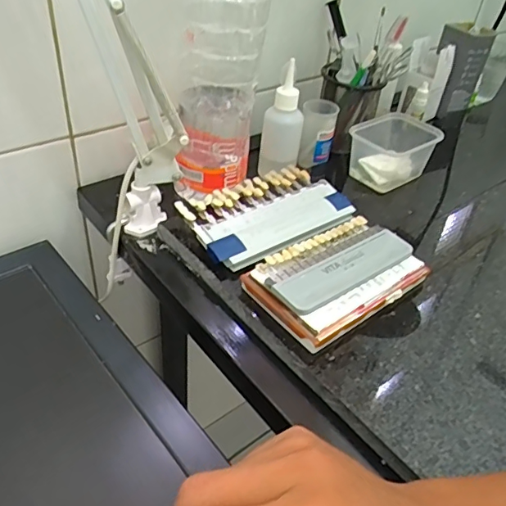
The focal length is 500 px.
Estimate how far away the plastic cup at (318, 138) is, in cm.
64.2
